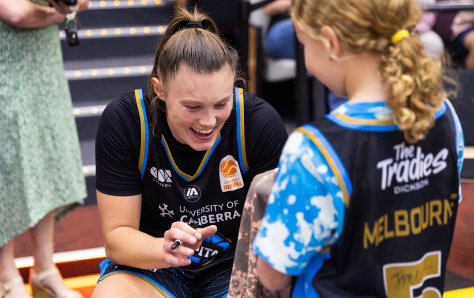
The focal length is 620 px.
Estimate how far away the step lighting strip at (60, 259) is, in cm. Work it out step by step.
Edges: (15, 263), (105, 252)
Physical span ≈ 36.2 cm
Span in the image = √((105 − 15)² + (263 − 252)²) = 91 px
Distance = focal length × physical span ÷ span in the image = 620 × 36.2 ÷ 91 = 246.6 cm
